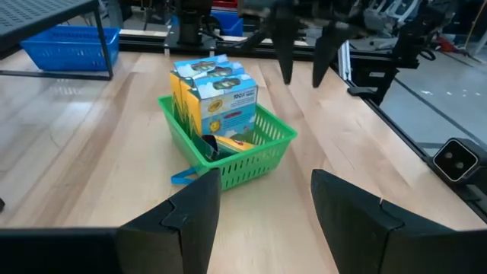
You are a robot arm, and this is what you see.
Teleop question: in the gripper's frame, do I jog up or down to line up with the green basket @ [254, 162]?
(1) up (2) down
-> (2) down
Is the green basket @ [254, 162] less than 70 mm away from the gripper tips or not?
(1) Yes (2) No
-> (2) No
